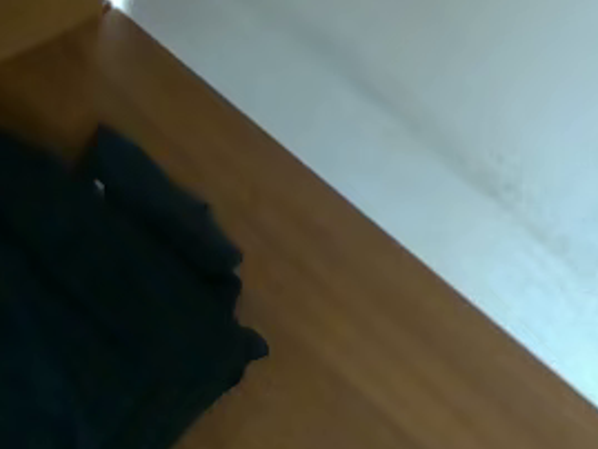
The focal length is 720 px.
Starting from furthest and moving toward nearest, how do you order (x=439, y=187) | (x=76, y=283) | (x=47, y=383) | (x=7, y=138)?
1. (x=439, y=187)
2. (x=7, y=138)
3. (x=76, y=283)
4. (x=47, y=383)

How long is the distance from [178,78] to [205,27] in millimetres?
62

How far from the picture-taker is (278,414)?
1.851 feet

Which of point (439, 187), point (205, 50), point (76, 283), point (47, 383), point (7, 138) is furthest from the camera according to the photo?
point (205, 50)

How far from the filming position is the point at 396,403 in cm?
60.2

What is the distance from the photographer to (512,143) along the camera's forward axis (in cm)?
56.0

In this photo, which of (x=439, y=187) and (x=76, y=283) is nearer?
(x=76, y=283)

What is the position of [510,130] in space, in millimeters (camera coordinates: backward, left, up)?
(-555, -166, 74)

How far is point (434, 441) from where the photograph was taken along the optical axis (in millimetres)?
593

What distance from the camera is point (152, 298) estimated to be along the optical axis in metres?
0.498

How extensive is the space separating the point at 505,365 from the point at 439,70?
0.281m

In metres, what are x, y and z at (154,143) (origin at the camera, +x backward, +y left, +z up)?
(-0.669, 0.131, 0.075)

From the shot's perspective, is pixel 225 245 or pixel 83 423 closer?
pixel 83 423

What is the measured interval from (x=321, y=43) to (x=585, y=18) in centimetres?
22.7

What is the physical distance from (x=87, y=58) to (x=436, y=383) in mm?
442

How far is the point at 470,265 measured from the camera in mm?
660

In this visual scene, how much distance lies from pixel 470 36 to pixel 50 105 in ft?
1.223

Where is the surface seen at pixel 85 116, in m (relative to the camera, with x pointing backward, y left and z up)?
(-0.660, 0.191, 0.097)

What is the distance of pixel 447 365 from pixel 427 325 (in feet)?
0.131

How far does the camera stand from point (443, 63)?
556mm

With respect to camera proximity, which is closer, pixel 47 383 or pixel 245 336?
pixel 47 383

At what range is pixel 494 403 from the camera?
63.3 cm

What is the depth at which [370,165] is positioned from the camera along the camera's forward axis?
66.3 centimetres
